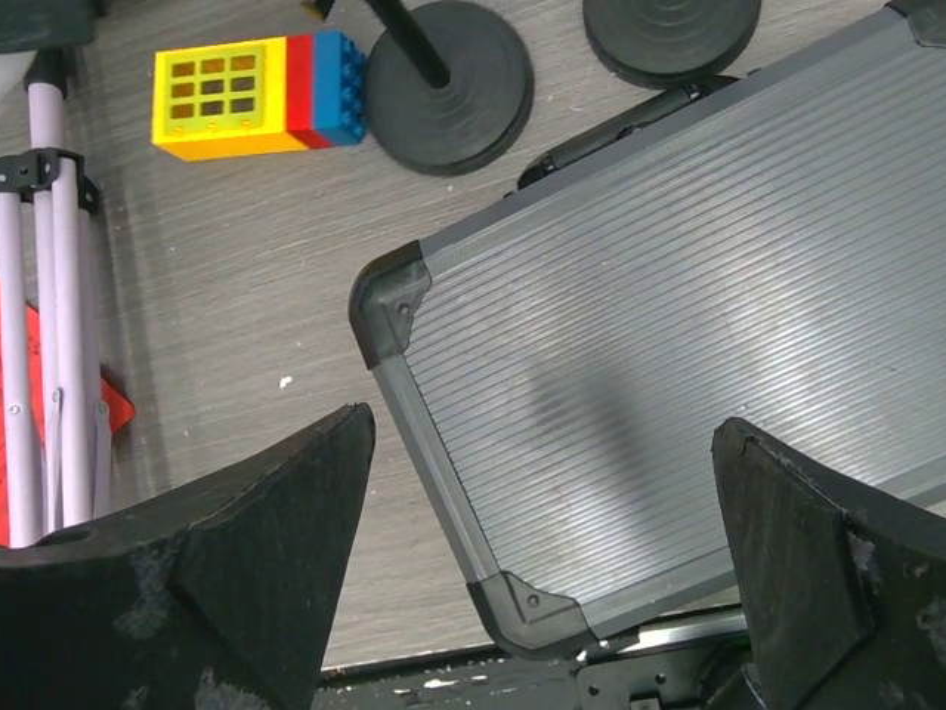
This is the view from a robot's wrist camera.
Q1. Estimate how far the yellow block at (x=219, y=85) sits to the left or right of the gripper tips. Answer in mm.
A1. Close to 214 mm to the left.

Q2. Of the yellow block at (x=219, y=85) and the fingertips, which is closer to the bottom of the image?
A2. The fingertips are closer to the bottom edge than the yellow block at (x=219, y=85).

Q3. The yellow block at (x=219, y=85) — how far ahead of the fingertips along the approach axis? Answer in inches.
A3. Still 12.4 in.

